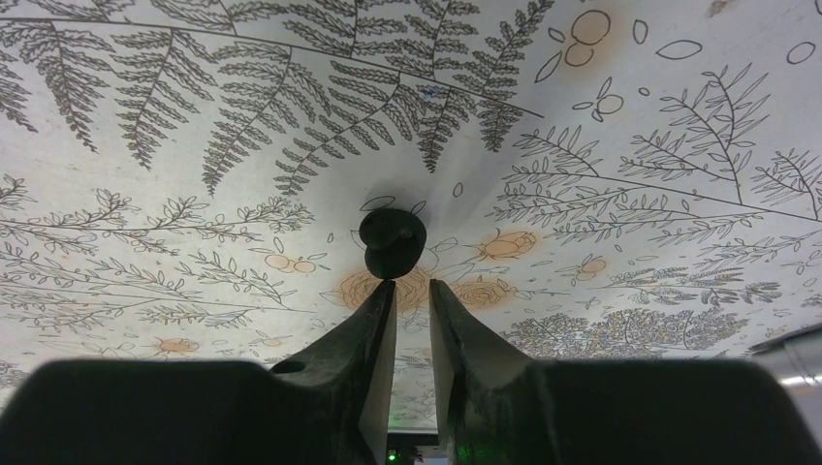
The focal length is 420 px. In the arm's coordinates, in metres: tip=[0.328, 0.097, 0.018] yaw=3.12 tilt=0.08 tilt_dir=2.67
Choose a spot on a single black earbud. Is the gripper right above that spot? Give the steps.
Single black earbud: at (391, 242)
Where the gripper would land: (409, 252)
Gap right in the image ≈ -0.006 m
Gap up in the image ≈ 0.017 m
Image right, in the arm's axes = (cos(yaw), sin(yaw)) = (cos(3.12), sin(3.12)) = (-1.000, 0.022)
Image up, in the arm's axes = (-sin(yaw), cos(yaw)) = (-0.022, -1.000)
Move = gap right × image right + gap up × image up = -0.006 × (-1.000, 0.022) + 0.017 × (-0.022, -1.000) = (0.006, -0.017) m
New position = tip + move = (0.328, 0.097) + (0.006, -0.017) = (0.334, 0.080) m
Length of the move = √(0.006² + (-0.017)²) = 0.018 m
Lined up (within 0.02 m)? 0.018 < 0.02, so yes
